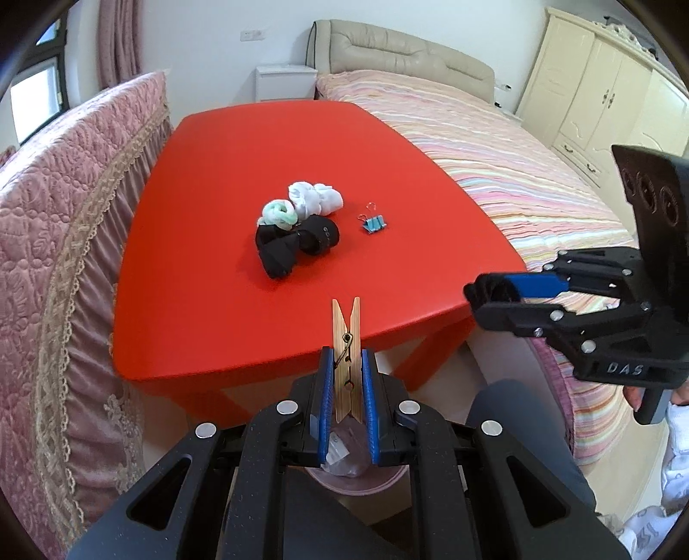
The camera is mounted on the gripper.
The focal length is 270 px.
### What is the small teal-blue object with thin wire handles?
It is a binder clip.

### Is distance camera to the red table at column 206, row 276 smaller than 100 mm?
No

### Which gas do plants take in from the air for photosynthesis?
Plants take in carbon dioxide for photosynthesis.

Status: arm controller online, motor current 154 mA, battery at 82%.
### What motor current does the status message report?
154 mA.

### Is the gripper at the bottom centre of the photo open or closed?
It is closed on the object between its jaws.

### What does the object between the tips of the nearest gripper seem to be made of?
Wood, with a metal spring.

